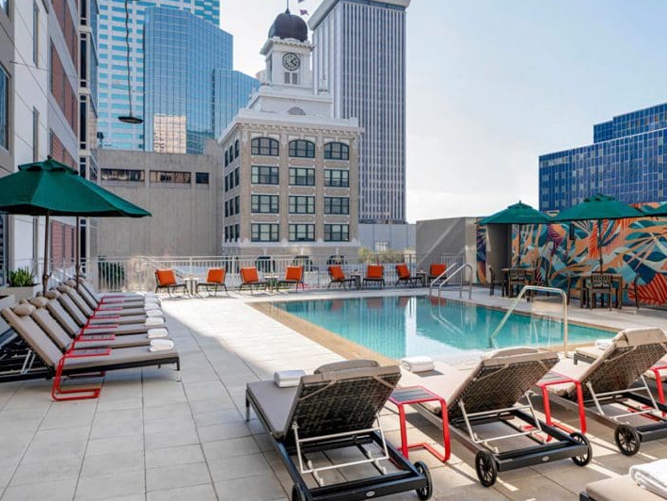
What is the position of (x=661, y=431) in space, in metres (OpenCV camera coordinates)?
(2.64, 1.46, 4.19)

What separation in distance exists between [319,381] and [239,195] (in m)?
42.7

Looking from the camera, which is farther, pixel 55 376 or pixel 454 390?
pixel 55 376

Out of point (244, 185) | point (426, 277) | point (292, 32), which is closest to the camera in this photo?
point (426, 277)

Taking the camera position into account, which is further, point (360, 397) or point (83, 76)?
point (83, 76)

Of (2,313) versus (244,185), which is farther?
(244,185)

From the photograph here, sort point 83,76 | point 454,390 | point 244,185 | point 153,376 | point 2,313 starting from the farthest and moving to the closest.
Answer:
point 244,185 > point 83,76 > point 153,376 > point 2,313 > point 454,390

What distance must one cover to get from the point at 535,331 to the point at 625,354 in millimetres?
6602

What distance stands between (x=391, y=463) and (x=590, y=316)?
9.42 metres

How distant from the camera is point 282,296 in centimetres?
1688

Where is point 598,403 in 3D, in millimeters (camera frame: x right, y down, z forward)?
(2452, 1414, 4856)

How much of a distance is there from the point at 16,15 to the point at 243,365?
1128cm

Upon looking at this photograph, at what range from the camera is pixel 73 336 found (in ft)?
25.1

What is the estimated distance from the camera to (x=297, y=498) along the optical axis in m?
3.31

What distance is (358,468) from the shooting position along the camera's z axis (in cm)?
414

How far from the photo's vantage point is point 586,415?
15.3 feet

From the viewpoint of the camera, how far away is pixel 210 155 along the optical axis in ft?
184

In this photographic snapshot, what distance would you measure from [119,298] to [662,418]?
1045 centimetres

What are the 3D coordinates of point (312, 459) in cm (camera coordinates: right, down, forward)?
(-16, 165, 436)

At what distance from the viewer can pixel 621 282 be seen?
13002 millimetres

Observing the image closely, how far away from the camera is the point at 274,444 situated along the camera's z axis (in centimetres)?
407

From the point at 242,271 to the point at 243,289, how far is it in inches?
38.2

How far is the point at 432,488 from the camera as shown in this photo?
359 centimetres
